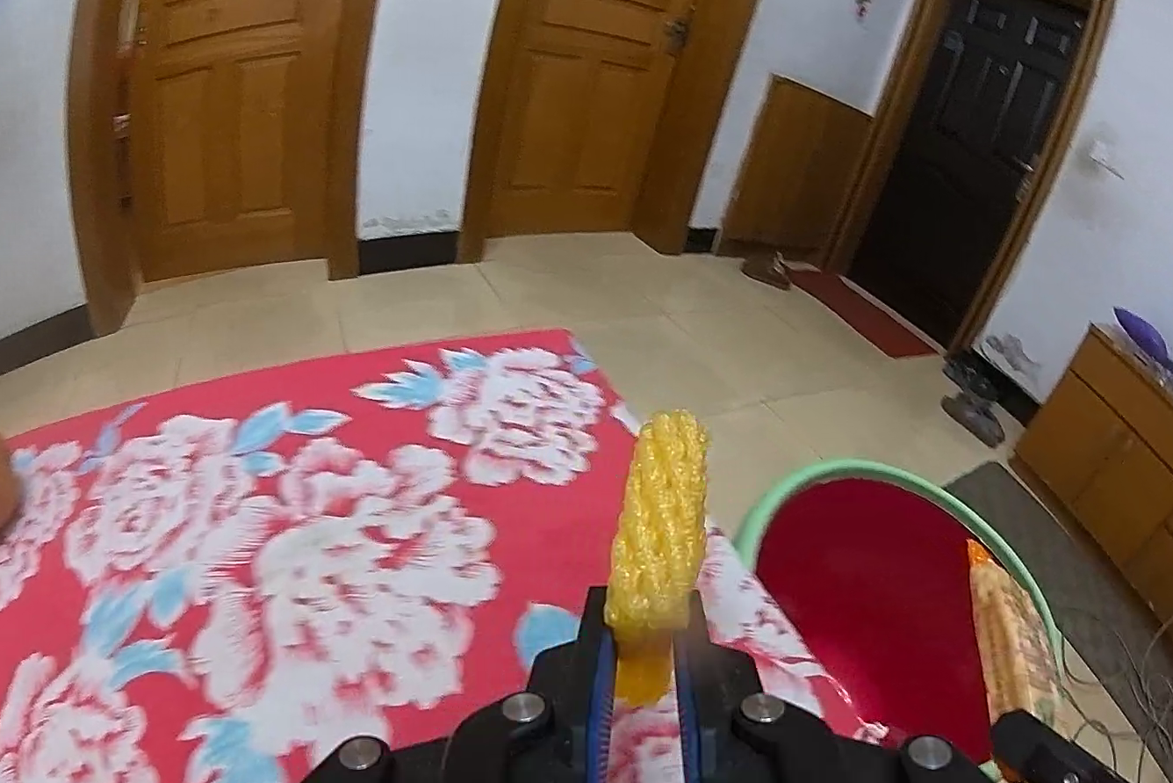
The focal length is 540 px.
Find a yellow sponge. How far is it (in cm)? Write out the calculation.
Pixel: (659, 544)
Opposite edges: (613, 547), (700, 566)
Span in the image = √((700 − 613)² + (566 − 547)²) = 89 px
Actual span ≈ 1.7 cm
Distance from the camera = focal length × actual span ÷ span in the image = 540 × 1.7 ÷ 89 = 10.3 cm
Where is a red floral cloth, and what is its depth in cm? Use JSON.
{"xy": [235, 576], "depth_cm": 19.1}
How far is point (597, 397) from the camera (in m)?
0.355
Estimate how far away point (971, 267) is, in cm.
206.6
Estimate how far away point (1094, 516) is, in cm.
129.5
